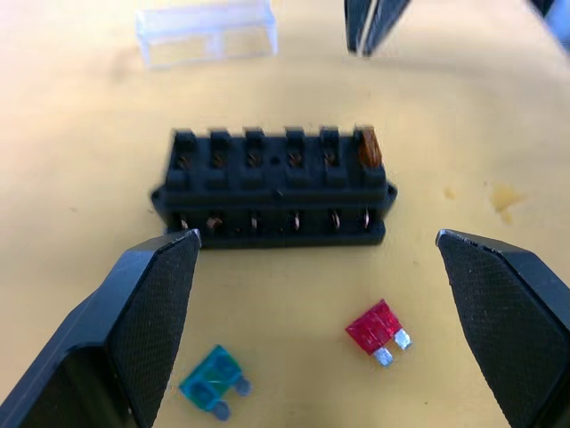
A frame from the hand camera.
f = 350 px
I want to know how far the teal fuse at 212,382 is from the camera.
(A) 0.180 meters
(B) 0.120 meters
B
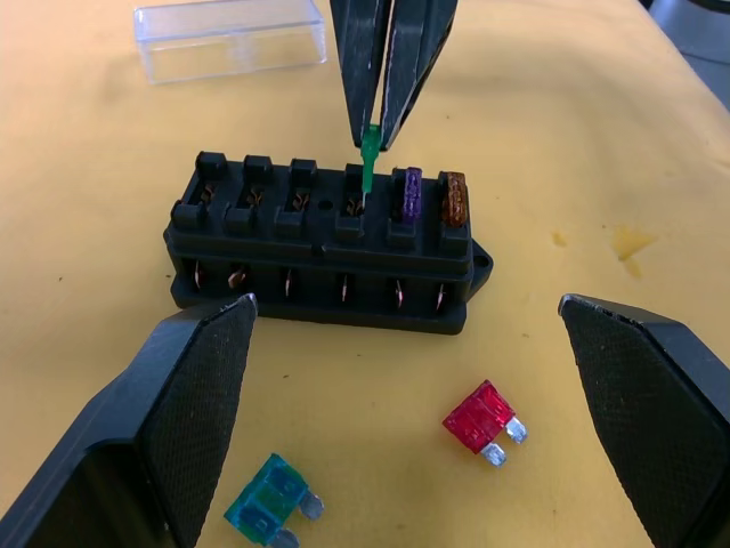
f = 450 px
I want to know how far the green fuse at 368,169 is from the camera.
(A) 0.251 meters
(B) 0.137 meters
B
